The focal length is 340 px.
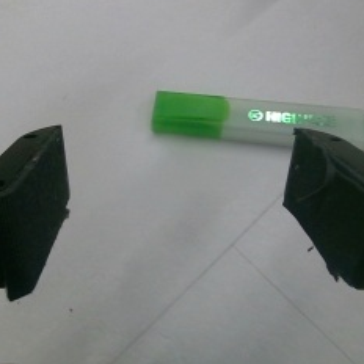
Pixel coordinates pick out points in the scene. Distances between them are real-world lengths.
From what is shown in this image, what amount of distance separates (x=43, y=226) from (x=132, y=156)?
10.4 centimetres

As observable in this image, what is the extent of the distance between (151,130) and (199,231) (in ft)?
0.209

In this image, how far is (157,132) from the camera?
0.638 ft

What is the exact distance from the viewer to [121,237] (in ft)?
0.562

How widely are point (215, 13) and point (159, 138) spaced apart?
0.332ft

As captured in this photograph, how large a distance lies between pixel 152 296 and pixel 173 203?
4.8 cm

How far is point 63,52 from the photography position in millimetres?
213

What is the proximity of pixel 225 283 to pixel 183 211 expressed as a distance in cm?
4.1

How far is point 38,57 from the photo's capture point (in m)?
0.212

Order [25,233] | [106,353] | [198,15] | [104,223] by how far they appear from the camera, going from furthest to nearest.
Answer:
[198,15], [104,223], [106,353], [25,233]

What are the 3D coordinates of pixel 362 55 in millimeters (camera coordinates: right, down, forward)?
(112, -78, 219)

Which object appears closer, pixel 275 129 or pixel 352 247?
pixel 352 247

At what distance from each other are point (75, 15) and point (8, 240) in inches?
7.86

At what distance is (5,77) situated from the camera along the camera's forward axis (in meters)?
0.205

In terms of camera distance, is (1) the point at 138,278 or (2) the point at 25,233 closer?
(2) the point at 25,233

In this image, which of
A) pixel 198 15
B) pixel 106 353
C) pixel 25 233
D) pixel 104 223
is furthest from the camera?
pixel 198 15

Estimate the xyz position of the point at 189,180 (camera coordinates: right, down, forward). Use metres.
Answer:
(0.003, 0.000, 0.184)

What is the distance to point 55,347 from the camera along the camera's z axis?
0.151 m

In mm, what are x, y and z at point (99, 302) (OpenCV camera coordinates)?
(-39, 57, 159)

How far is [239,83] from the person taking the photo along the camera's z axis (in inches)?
8.19

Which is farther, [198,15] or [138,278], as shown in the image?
[198,15]

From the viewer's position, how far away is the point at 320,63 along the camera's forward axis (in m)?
0.216

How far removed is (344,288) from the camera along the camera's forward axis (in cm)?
16.7
